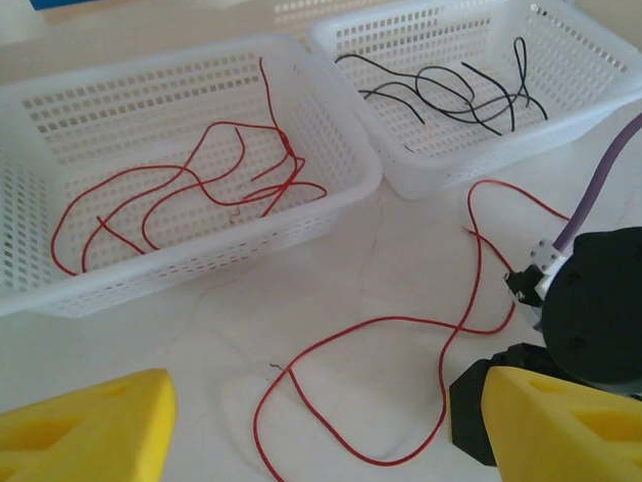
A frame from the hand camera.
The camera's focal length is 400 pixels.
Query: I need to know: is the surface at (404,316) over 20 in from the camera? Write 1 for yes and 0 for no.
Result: 0
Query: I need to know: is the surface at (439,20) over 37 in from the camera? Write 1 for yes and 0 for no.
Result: 0
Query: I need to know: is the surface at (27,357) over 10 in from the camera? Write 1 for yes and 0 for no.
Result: 1
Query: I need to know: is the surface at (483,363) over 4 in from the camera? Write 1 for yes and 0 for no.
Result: 1
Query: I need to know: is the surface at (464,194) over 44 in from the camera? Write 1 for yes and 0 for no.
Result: 0
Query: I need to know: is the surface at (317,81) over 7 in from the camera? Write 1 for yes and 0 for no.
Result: 1
